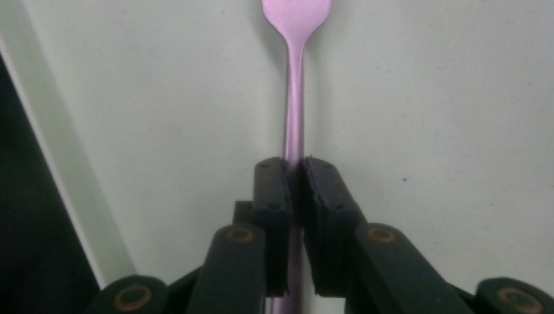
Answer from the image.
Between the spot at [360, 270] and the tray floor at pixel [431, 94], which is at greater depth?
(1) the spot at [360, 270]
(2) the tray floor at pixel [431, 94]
2
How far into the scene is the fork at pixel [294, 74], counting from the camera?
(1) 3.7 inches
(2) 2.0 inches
1
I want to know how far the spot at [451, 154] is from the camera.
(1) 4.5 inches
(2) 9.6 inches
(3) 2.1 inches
1
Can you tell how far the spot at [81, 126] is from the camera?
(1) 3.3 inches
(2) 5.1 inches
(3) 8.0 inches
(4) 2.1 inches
2
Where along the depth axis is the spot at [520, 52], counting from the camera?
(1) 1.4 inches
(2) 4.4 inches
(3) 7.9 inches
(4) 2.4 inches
2
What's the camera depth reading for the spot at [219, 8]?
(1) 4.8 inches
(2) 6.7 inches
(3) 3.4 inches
1
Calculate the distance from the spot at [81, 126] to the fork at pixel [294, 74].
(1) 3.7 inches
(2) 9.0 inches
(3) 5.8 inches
1
